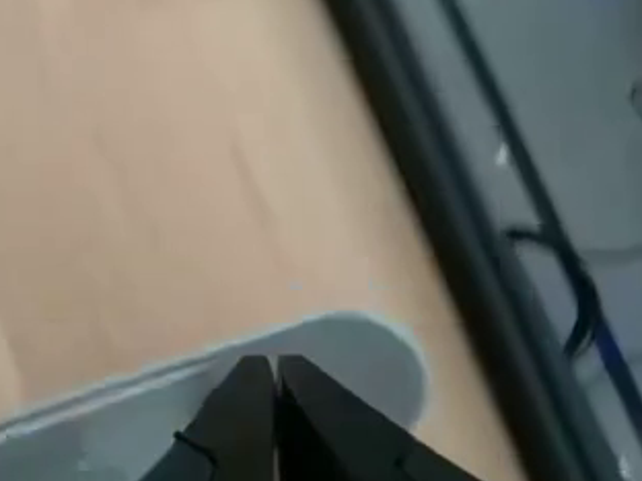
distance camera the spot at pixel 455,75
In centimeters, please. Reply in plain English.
The estimated depth of the spot at pixel 455,75 from the camera is 28.4 cm.
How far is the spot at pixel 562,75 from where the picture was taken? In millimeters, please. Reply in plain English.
The spot at pixel 562,75 sits 1799 mm from the camera.
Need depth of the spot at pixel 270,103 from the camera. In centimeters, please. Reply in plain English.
Relative to the camera, the spot at pixel 270,103 sits at a depth of 24.8 cm.
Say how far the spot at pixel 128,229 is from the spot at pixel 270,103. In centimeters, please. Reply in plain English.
The vector from the spot at pixel 128,229 to the spot at pixel 270,103 has a length of 7.5 cm.
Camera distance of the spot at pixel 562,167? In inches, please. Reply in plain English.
Looking through the camera, the spot at pixel 562,167 is about 67.2 in away.
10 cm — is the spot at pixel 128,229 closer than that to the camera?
No
